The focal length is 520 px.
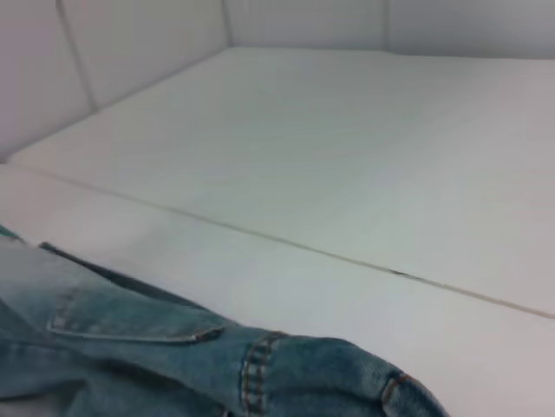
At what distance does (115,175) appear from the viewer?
2.354 feet

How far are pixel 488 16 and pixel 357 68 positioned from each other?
8.69 inches

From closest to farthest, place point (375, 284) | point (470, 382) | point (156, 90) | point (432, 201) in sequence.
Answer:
point (470, 382), point (375, 284), point (432, 201), point (156, 90)

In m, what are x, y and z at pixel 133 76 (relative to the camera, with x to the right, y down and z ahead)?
(-0.275, -0.244, 0.971)

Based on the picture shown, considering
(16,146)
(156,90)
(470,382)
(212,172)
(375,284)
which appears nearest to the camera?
(470,382)

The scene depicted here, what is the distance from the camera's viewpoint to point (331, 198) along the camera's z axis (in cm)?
57.3

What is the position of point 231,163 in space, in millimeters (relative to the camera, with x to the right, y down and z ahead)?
(-69, -61, 691)

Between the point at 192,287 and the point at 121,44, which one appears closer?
the point at 192,287

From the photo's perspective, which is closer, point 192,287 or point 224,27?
point 192,287

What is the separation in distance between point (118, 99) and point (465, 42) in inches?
23.91

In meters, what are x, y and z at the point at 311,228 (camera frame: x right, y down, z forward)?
(0.029, 0.019, 0.529)

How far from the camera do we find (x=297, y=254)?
0.494 meters

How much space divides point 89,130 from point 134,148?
0.490 ft

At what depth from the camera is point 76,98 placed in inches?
35.20

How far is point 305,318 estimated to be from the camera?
0.420m

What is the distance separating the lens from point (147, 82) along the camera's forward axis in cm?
99.9

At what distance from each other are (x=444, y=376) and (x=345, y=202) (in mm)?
243

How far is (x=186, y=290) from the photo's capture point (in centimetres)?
47.8

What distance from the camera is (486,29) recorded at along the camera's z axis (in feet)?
2.751

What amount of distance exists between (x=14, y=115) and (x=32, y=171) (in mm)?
109

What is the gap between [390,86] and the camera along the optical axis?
2.710 feet

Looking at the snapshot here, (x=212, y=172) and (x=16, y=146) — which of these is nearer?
(x=212, y=172)

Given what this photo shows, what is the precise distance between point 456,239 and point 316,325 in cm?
15.7
